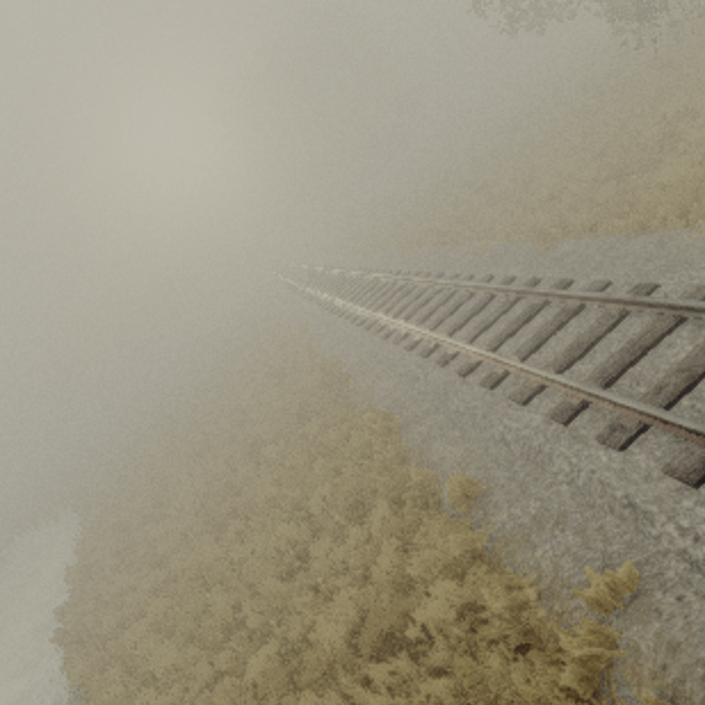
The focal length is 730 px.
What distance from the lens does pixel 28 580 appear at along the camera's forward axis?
34106mm

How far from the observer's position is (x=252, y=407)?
26.3 meters

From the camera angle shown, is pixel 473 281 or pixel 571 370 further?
pixel 473 281

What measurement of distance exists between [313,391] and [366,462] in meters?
7.22

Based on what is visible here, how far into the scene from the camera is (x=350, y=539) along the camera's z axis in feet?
39.3

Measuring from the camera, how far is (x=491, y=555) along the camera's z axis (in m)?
9.13

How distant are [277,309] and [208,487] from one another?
26429mm

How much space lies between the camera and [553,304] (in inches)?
516

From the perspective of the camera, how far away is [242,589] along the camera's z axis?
13156mm

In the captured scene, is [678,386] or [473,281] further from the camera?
[473,281]

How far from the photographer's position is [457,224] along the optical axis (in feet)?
87.8

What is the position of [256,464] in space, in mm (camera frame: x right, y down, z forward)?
(-2729, 2969, 20207)

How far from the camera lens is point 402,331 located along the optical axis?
18.3m

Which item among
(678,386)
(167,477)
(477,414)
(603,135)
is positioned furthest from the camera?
(167,477)

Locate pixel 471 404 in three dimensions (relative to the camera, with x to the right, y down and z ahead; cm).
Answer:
(176, 76, 1218)

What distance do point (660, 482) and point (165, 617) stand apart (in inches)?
436

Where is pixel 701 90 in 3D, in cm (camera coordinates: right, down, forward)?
(780, -610, 1773)

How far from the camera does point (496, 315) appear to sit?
14.5 m

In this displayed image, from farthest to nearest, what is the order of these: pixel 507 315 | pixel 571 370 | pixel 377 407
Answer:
1. pixel 377 407
2. pixel 507 315
3. pixel 571 370

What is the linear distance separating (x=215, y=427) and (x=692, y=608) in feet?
73.8

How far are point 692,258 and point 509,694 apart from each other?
679cm
